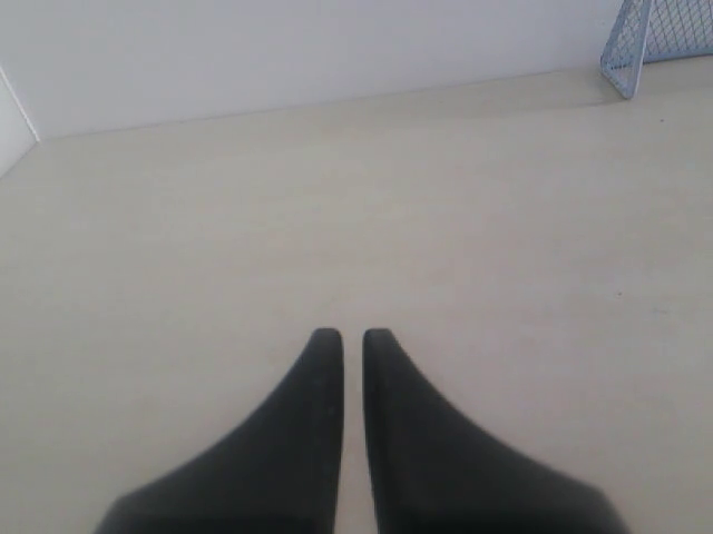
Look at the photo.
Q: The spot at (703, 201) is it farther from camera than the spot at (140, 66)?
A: No
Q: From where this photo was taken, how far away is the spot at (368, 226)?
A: ~45.3cm
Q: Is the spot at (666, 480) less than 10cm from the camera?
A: No
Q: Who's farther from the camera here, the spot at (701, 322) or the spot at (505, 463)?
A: The spot at (701, 322)
